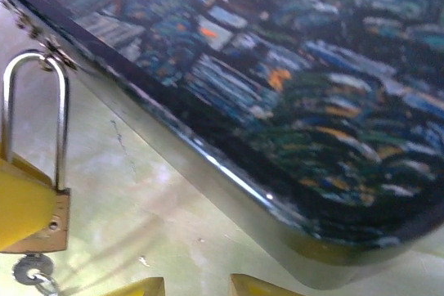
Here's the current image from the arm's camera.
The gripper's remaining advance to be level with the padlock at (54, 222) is 40 mm.
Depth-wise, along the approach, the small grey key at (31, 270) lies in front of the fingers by 39 mm.
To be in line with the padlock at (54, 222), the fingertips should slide 58 mm to the left.
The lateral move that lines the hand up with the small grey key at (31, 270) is 72 mm to the left.
